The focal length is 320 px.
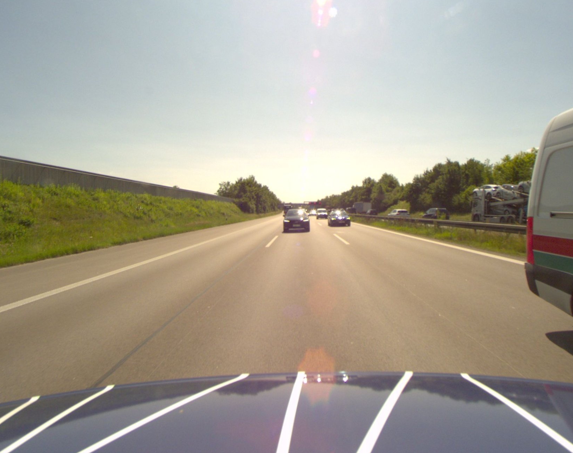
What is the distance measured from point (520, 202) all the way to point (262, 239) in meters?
15.4

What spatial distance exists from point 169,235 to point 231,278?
57.8 ft

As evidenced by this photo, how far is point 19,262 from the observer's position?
11732mm

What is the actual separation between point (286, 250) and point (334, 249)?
1.95 meters

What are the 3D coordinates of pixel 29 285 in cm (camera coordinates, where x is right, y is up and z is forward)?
(-651, -148, 848)

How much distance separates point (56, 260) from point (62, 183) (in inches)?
619

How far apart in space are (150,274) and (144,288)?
6.02 ft

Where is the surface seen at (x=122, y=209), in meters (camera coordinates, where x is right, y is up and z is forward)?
(-14.60, 1.59, 29.12)

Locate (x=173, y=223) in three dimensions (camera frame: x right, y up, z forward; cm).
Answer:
(-1097, 34, 3158)

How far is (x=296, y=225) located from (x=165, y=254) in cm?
1042

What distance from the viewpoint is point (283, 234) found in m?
21.4

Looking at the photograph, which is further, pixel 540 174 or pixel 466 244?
pixel 466 244

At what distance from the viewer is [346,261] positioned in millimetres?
10010

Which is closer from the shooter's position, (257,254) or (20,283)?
(20,283)

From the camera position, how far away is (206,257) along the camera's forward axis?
40.0 feet

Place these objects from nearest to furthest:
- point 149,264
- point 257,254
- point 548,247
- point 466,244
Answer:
point 548,247 < point 466,244 < point 149,264 < point 257,254

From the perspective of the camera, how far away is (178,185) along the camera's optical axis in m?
49.7

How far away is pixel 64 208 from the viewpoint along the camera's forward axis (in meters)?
22.6

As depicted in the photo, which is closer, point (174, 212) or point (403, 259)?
point (403, 259)

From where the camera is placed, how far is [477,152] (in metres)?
5.23

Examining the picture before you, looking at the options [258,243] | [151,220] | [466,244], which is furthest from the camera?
[151,220]

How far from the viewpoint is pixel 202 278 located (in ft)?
27.2

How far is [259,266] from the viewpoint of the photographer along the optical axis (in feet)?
31.5
